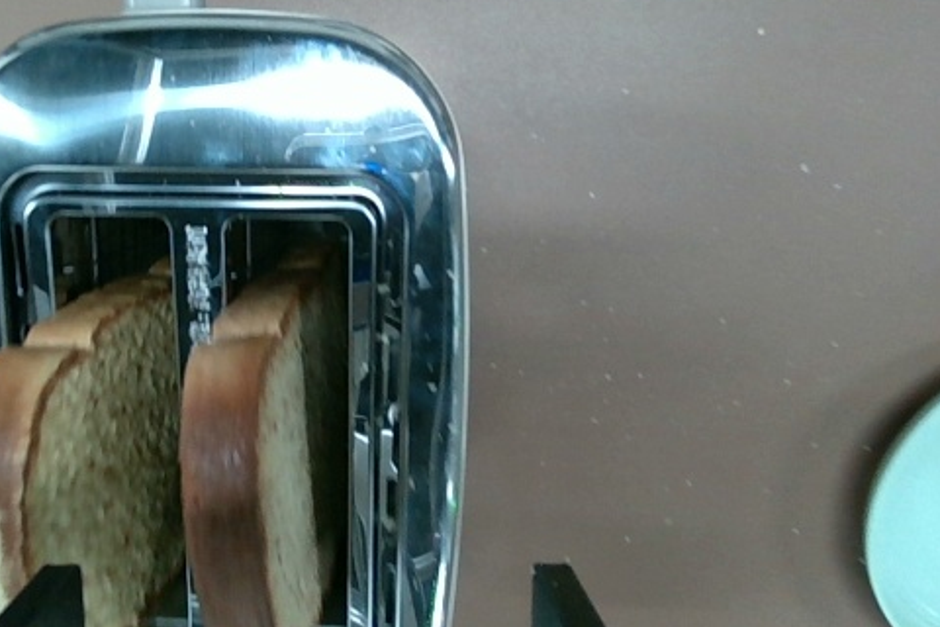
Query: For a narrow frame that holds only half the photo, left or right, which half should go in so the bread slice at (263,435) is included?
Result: Left.
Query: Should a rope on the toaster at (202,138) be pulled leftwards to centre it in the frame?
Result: No.
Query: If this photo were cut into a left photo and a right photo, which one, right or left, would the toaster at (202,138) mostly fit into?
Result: Left.
